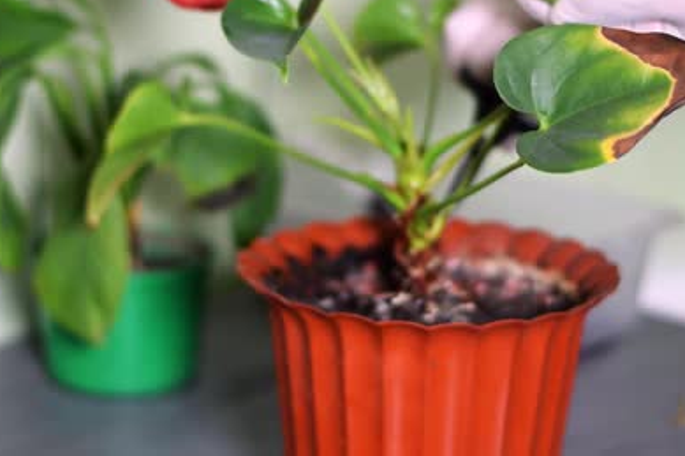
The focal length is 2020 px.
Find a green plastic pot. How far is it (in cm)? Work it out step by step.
Location: (136, 338)
Edge pixels: (60, 382), (203, 300)
Size in the image = sqrt((203 - 60)**2 + (382 - 300)**2) = 165 px
Real size ~ 9.9 cm
Depth = focal length * real size / size in the image = 2020 * 9.9 / 165 = 121.2 cm
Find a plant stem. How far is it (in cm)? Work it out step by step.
Location: (294, 154)
Edge pixels: (187, 115), (404, 203)
Size in the image = sqrt((404 - 187)**2 + (203 - 115)**2) = 234 px
Real size ~ 11.6 cm
Depth = focal length * real size / size in the image = 2020 * 11.6 / 234 = 100.1 cm
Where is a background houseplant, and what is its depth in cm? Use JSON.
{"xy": [106, 261], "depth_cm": 114.3}
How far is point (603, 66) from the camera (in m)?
0.906
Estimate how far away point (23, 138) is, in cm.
126.2
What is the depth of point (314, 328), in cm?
97.3
